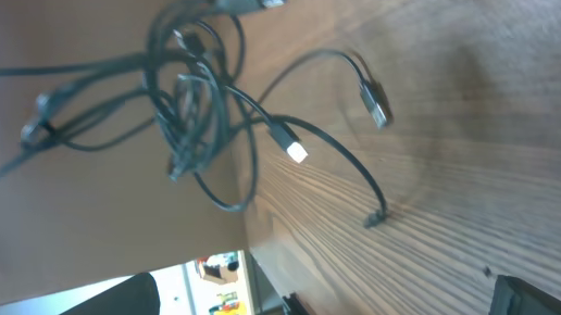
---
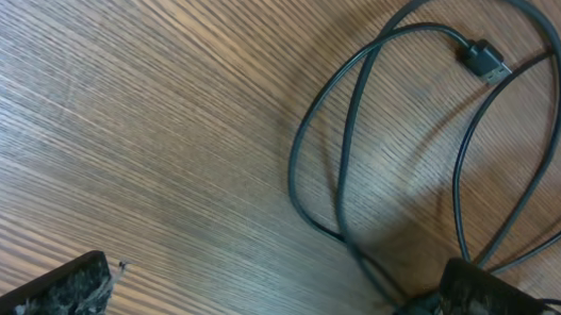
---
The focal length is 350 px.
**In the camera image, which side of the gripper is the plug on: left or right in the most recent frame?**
right

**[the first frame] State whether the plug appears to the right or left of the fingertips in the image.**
right

